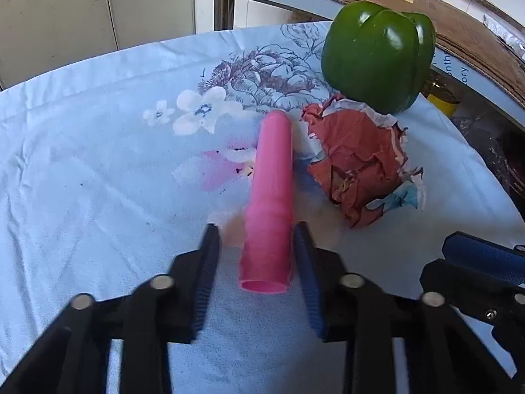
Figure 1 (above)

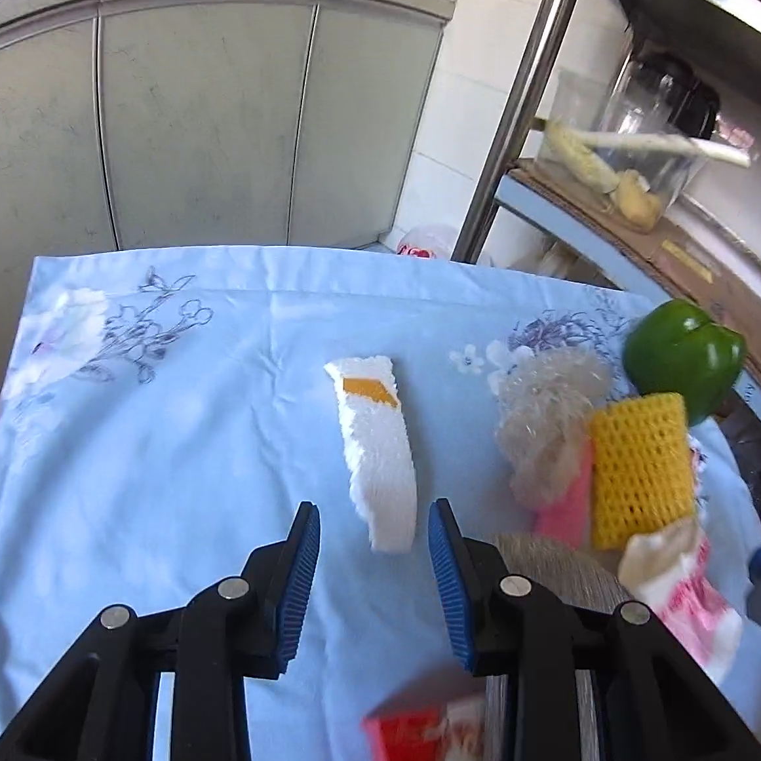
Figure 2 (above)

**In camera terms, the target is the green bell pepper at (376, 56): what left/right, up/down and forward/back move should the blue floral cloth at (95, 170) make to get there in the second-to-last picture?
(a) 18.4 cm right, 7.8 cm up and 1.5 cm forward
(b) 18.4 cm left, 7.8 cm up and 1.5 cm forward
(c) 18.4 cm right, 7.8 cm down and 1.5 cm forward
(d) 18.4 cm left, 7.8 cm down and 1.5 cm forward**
a

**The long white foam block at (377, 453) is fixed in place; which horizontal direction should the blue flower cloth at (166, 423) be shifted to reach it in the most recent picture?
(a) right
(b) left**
a

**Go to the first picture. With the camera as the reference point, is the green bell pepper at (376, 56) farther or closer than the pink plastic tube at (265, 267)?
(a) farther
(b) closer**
a

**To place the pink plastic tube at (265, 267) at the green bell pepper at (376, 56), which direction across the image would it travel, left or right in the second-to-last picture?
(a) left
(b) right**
b

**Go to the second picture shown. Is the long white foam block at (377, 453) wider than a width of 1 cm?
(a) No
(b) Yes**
b

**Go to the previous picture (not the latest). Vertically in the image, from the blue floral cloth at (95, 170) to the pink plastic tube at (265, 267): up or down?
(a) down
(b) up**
a

